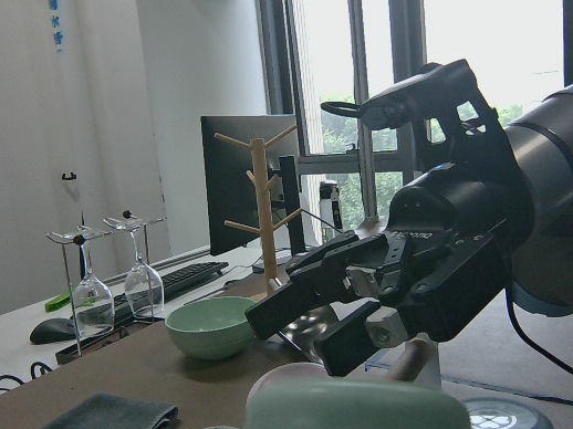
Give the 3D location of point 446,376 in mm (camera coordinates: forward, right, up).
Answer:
(606, 191, -194)

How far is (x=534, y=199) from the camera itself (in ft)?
1.094

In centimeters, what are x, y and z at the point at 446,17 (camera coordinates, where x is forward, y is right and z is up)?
(271.6, 85.3, 105.5)

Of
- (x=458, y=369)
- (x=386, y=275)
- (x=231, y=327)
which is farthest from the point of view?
(x=231, y=327)

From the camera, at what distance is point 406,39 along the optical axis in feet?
9.252

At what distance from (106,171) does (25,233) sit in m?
0.521

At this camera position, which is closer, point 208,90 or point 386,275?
point 386,275

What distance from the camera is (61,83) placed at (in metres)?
2.613

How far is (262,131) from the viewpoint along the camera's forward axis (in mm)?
1400

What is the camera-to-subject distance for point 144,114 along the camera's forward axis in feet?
8.266

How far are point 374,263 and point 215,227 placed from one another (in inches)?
35.12

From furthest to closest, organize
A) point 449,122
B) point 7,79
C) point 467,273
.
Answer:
point 7,79 → point 449,122 → point 467,273

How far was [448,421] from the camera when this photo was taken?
0.356ft

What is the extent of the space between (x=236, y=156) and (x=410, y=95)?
3.067 feet

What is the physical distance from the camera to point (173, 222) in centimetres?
263.9

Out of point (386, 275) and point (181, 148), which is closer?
point (386, 275)

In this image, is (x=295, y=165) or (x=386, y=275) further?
(x=295, y=165)

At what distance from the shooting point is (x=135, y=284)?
1119 mm

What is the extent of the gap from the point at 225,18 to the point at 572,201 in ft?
9.223

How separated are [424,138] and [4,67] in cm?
276.3

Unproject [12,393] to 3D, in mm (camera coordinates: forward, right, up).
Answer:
(686, -358, -234)

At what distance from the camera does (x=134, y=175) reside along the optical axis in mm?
2633

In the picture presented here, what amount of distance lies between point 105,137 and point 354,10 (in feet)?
5.510
